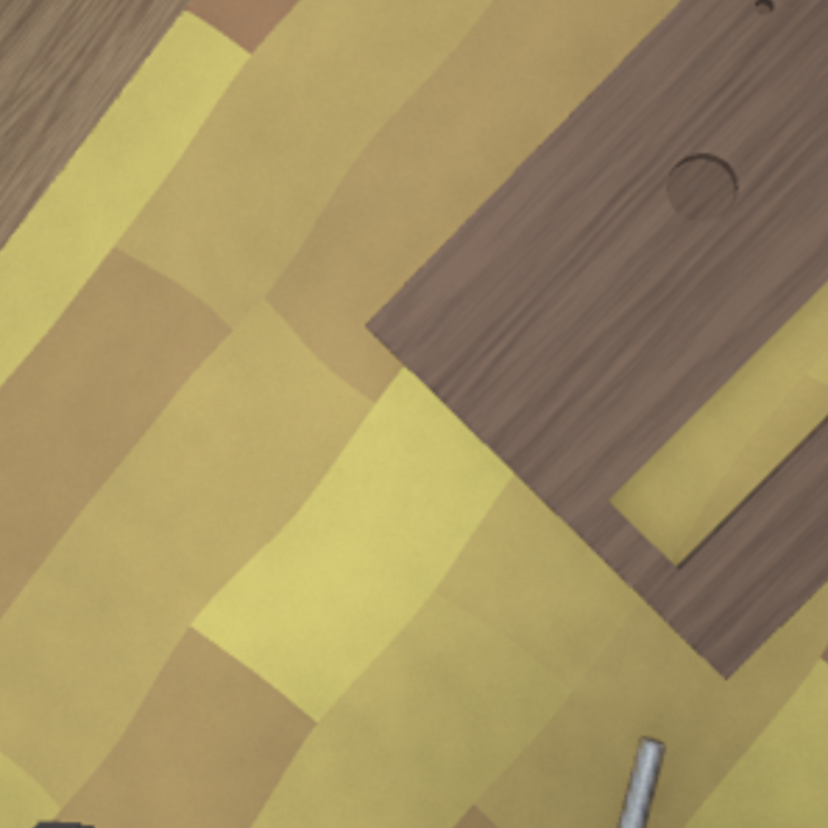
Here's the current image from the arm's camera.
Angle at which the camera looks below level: 80°
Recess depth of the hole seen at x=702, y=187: 4 mm
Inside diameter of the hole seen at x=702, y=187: 17 mm
